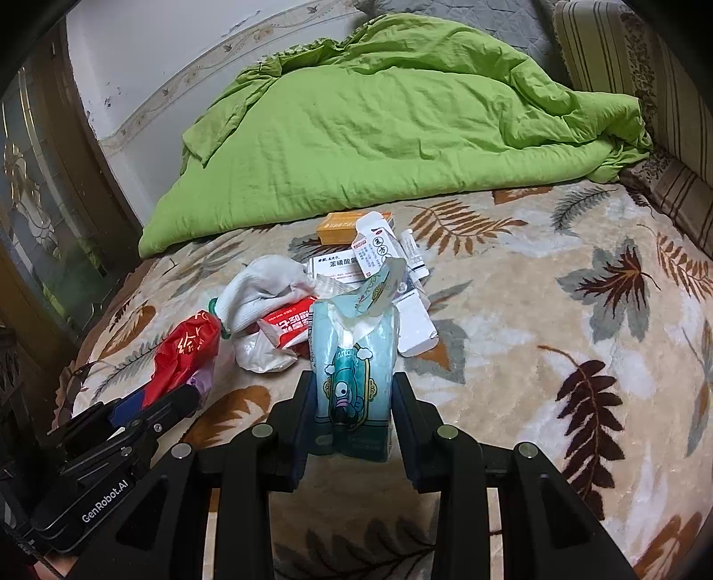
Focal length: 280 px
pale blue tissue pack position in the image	351,374
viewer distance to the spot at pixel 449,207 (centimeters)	36.6
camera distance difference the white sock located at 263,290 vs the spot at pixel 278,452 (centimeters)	15.5
